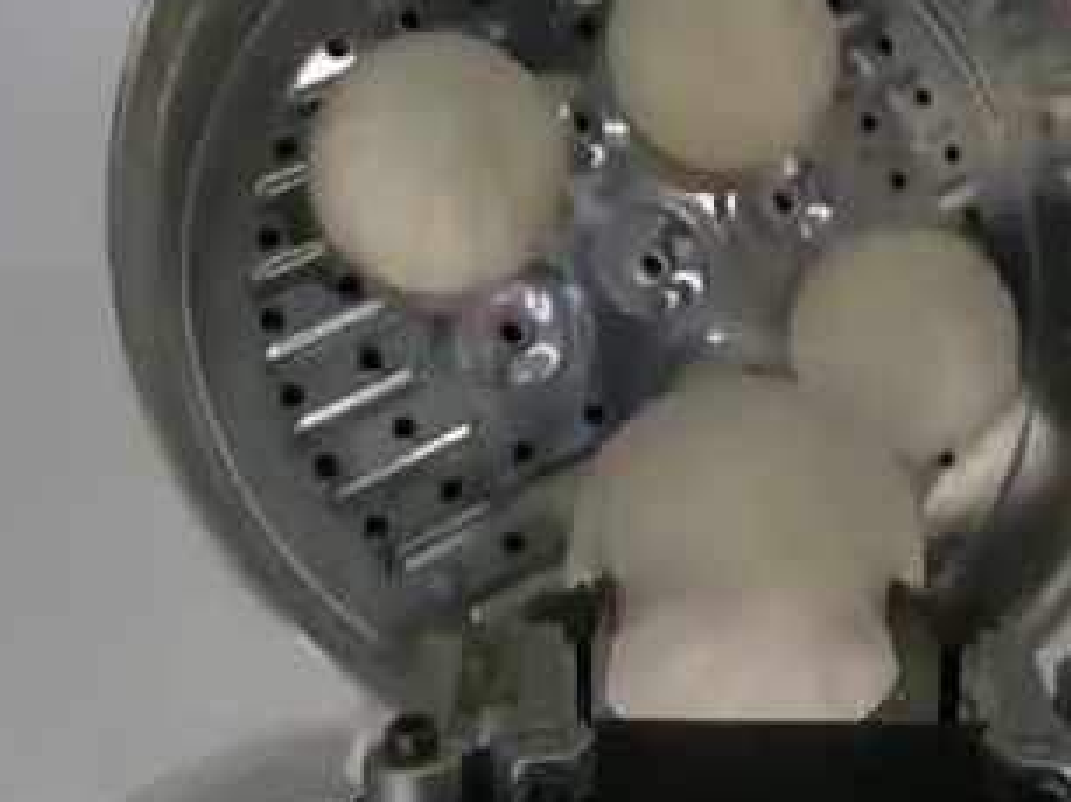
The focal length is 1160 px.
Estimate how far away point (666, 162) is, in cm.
38.3
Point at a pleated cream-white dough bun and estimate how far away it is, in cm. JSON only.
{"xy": [442, 141], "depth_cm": 33.6}
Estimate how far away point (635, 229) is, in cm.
38.5
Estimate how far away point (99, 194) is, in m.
0.479
